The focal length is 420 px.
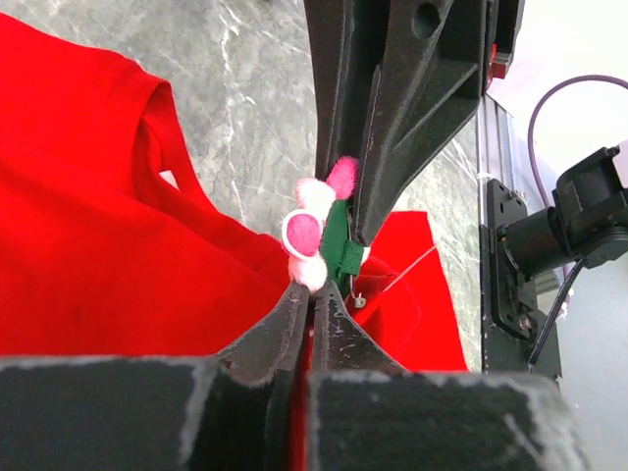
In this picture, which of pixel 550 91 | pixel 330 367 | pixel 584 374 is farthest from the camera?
pixel 550 91

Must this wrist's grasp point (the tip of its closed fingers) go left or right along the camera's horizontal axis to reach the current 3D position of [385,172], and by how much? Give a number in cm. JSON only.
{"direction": "right", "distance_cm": 2.4}

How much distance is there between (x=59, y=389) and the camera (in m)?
0.034

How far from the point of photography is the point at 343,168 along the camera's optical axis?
0.501 feet

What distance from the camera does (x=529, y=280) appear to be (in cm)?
45.6

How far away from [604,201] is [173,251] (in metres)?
0.358

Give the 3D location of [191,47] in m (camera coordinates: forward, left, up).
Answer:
(0.331, 0.094, 0.145)

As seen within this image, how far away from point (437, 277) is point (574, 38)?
41.8 centimetres

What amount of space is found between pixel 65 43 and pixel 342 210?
220 mm

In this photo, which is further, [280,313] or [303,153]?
[303,153]

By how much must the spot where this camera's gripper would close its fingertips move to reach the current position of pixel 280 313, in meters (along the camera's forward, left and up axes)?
(-0.042, 0.010, -0.001)

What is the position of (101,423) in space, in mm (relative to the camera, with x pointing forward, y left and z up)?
(32, 16, -14)

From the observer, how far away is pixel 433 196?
438mm

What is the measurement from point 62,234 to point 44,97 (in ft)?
0.273

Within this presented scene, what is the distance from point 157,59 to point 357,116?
0.211m

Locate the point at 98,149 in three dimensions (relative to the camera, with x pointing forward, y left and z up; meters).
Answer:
(0.246, 0.122, 0.049)

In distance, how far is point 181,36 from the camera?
32.9 centimetres

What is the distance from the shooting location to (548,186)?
0.636 m

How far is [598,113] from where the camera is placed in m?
0.619

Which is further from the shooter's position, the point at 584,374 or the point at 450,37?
the point at 584,374

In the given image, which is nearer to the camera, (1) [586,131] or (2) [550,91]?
(2) [550,91]

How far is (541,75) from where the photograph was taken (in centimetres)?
59.4

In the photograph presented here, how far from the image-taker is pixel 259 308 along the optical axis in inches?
9.96

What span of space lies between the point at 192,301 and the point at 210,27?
0.239 metres

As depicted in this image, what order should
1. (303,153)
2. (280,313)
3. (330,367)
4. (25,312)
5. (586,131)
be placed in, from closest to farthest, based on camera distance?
1. (330,367)
2. (280,313)
3. (25,312)
4. (303,153)
5. (586,131)

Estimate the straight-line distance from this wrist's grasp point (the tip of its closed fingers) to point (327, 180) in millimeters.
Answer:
39

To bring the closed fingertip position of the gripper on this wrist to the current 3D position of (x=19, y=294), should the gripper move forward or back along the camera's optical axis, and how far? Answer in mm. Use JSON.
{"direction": "forward", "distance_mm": 48}
